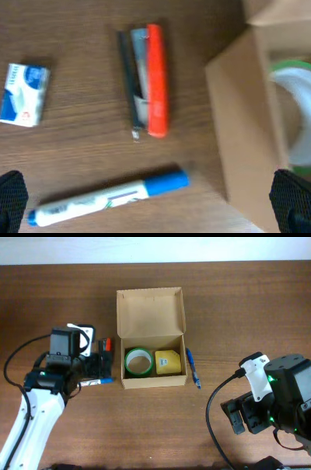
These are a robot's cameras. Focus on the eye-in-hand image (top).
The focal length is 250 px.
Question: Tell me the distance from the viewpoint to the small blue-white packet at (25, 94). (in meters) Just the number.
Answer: 0.220

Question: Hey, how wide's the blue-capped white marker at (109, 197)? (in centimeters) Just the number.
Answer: 1.7

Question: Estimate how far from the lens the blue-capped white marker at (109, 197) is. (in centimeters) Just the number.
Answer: 21.4

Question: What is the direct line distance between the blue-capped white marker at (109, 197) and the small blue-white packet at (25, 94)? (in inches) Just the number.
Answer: 4.5

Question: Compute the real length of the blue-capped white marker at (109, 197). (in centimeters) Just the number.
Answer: 14.1

